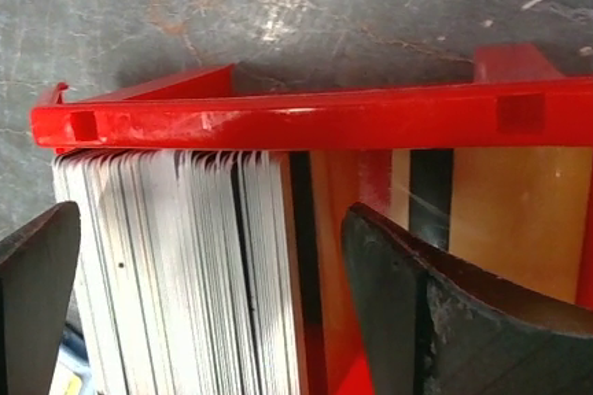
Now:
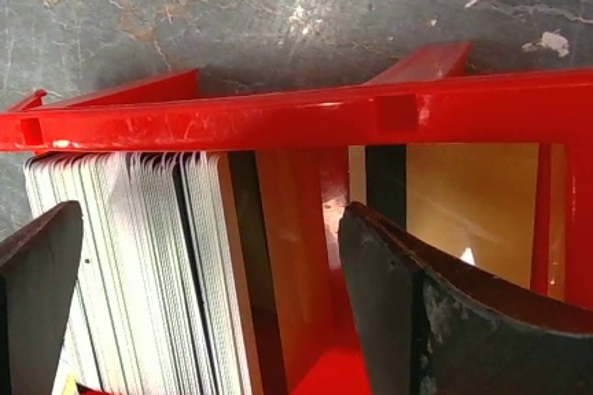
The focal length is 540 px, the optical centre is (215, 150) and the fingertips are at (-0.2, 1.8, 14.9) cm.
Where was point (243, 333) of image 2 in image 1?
[295, 342]
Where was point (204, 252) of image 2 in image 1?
[259, 257]
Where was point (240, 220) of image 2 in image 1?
[297, 223]
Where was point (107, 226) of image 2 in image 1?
[147, 228]
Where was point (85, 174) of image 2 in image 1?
[126, 173]
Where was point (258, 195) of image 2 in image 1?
[312, 198]
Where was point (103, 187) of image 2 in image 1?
[146, 186]
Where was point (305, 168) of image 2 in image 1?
[347, 170]
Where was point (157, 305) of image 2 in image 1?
[199, 311]
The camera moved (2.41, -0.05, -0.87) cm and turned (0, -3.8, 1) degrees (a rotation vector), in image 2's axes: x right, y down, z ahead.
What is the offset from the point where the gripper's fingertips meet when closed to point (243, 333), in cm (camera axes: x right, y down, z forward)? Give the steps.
In image 1: (295, 342)
Lens distortion: small
Corrected for the turn = (295, 342) rotated by (0, 3.8, -1) degrees = (335, 343)
Parallax in x = 335 - 243 = 92 px
Pixels from centre = 335 - 215 = 120 px
Depth = (focal length * move right - pixels from centre * move ahead) / parallax = (540 * 2.41 - 120 * (-0.87)) / 92 = (1301.4 - (-104.4)) / 92 = 1405.8 / 92 = 15.3 cm
Right of the camera = (x - centre x) * depth / focal length = (243 - 215) * 15.3 / 540 = 0.8 cm
Down from the camera = (y - centre y) * depth / focal length = (333 - 150) * 15.3 / 540 = 5.2 cm
Offset = (right, down, depth) - fingertips = (0.8, 5.2, 15.3) - (-0.2, 1.8, 14.9) = (1.0, 3.4, 0.4) cm
Between the fingers? no
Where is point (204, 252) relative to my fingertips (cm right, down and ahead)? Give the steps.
In image 1: (259, 257)
Lens distortion: small
Corrected for the turn = (259, 257) rotated by (0, 3.8, -1) degrees = (297, 257)
Parallax in x = 297 - 204 = 93 px
Pixels from centre = 297 - 215 = 82 px
Depth = (focal length * move right - pixels from centre * move ahead) / parallax = (540 * 2.41 - 82 * (-0.87)) / 93 = (1301.4 - (-71.34)) / 93 = 1372.74 / 93 = 14.8 cm
Right of the camera = (x - centre x) * depth / focal length = (204 - 215) * 14.8 / 540 = -0.3 cm
Down from the camera = (y - centre y) * depth / focal length = (252 - 150) * 14.8 / 540 = 2.8 cm
Offset = (right, down, depth) - fingertips = (-0.3, 2.8, 14.8) - (-0.2, 1.8, 14.9) = (-0.1, 1.0, -0.1) cm
Between the fingers? yes
